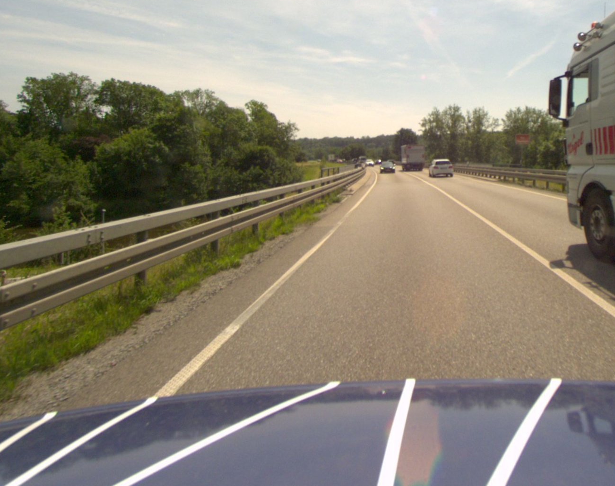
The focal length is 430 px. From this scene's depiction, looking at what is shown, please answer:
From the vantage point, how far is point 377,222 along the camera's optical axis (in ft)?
38.9

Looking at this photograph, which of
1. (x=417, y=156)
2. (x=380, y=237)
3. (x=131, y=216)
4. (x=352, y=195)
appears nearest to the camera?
(x=380, y=237)

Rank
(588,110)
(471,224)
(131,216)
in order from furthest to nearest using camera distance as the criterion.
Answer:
(131,216), (471,224), (588,110)

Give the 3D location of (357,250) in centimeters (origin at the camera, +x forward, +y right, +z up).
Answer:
(831, 102, -14)

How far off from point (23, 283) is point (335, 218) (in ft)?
30.8

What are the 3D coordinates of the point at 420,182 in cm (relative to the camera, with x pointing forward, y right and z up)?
(2890, 796, 410)

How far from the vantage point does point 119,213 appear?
3387 inches

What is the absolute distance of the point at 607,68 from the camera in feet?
16.0

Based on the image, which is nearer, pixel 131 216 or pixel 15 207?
pixel 15 207

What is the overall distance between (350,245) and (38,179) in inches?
3432

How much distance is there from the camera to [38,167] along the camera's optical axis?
8082 centimetres

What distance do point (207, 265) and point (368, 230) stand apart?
414 cm

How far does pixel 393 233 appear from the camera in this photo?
385 inches

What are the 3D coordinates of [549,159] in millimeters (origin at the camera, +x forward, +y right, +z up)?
(57363, 36246, 11924)

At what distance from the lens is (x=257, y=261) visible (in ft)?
27.0

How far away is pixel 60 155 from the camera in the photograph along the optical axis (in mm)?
85492

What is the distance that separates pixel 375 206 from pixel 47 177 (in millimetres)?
78093

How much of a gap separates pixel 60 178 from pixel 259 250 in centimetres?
8113

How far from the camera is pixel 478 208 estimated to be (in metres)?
12.9

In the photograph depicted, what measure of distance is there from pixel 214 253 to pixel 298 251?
1.60 meters

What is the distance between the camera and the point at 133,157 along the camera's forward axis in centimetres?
8703

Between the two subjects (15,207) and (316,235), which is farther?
(15,207)

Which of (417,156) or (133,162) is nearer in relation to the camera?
(417,156)
